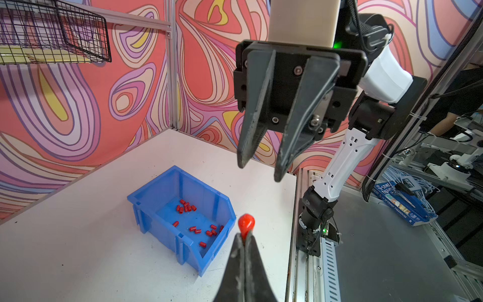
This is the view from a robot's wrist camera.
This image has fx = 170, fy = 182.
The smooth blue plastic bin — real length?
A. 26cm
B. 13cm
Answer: A
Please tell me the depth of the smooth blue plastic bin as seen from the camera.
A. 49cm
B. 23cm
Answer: A
